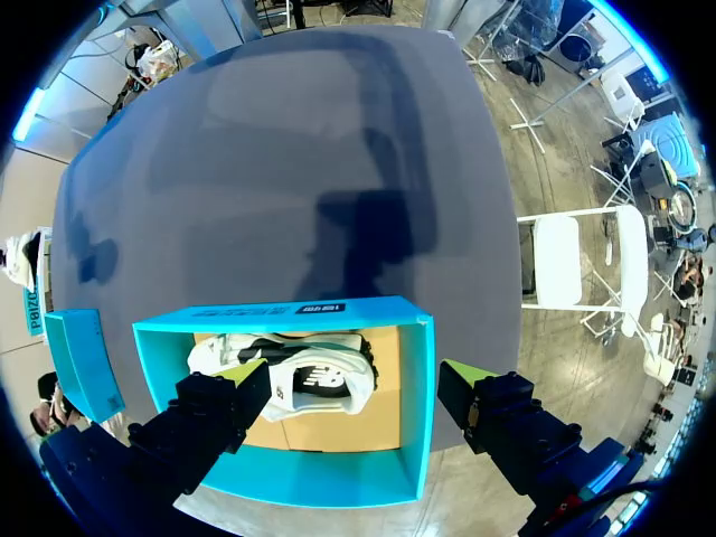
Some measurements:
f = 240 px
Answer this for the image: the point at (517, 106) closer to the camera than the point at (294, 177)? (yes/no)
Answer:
No
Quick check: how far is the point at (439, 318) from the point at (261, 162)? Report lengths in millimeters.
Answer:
384 millimeters
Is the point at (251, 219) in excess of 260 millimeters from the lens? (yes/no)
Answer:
Yes
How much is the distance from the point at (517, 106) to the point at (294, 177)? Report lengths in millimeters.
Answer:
1823 millimeters
